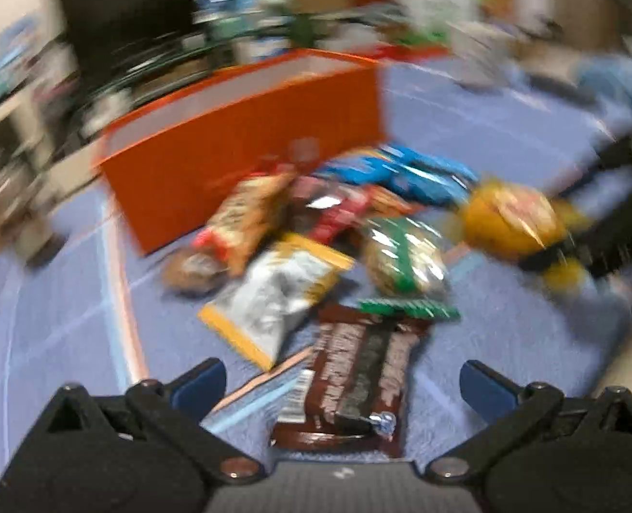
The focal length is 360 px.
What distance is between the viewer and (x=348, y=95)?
0.31 metres

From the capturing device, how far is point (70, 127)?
1.25m

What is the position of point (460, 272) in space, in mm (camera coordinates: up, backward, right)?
(-10, -227, 96)

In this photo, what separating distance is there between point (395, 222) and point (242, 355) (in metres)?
0.12

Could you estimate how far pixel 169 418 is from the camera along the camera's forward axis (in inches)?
2.93

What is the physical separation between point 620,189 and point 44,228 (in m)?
0.65

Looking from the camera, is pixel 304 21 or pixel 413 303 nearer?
pixel 413 303

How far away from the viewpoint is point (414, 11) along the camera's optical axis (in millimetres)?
1549

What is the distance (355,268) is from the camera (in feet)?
0.81

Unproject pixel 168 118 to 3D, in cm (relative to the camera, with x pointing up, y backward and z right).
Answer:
(16.8, -39.0, -18.2)

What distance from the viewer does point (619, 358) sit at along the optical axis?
15.0cm

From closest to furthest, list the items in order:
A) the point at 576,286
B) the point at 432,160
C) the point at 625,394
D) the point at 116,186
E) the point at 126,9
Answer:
the point at 625,394 → the point at 576,286 → the point at 116,186 → the point at 432,160 → the point at 126,9

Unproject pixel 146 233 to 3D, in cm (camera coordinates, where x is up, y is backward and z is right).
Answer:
(2.1, -29.2, -15.0)

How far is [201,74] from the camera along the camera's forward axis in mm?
1379

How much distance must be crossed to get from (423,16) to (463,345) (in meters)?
2.00

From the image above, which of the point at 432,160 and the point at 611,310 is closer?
the point at 611,310

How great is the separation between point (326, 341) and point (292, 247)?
71mm

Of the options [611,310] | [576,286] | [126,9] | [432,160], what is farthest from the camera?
[126,9]

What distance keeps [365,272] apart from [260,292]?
0.08 meters

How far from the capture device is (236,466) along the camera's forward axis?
58 mm

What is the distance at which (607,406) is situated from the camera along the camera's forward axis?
0.06m

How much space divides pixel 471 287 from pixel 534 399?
14.8 centimetres

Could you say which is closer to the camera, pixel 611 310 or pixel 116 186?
pixel 611 310
